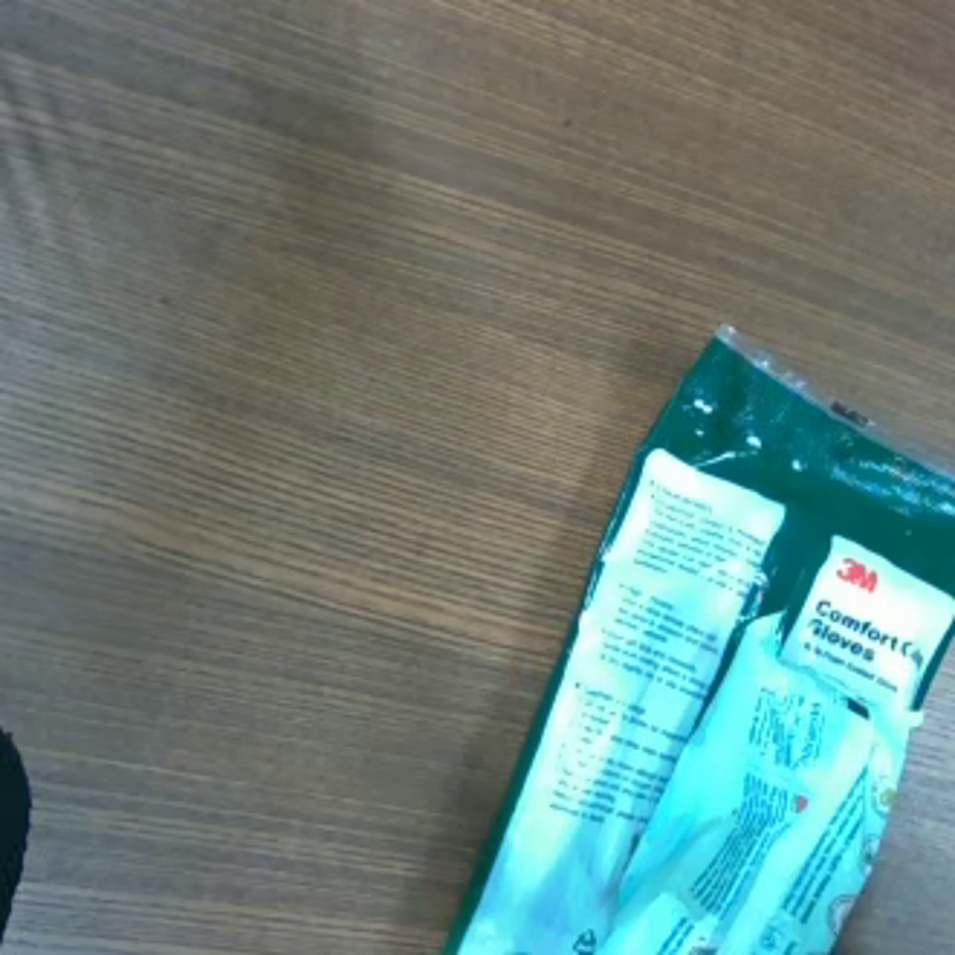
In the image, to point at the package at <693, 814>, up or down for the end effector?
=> down
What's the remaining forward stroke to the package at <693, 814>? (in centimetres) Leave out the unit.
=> 13.7
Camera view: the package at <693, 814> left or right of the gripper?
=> right
